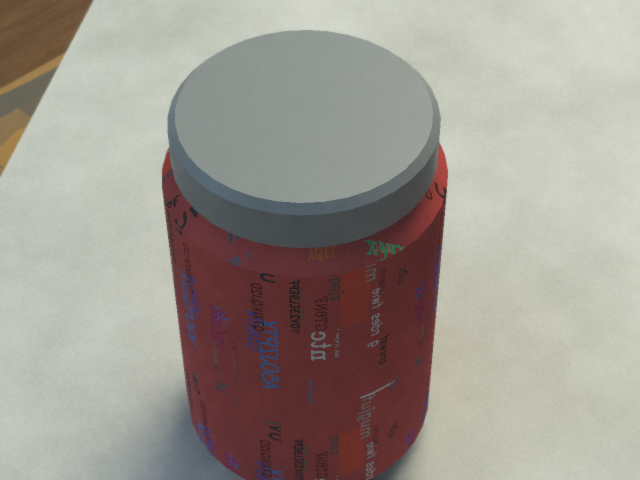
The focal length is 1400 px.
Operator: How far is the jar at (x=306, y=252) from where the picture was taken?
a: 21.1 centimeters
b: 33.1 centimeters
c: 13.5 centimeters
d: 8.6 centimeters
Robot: b
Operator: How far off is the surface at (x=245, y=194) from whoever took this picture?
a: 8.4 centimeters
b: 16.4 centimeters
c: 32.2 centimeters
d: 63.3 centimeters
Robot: c
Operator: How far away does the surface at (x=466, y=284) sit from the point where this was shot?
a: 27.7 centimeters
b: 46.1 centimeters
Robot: b
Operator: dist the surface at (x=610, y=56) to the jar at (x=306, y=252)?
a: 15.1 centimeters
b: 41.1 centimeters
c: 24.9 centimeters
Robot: c
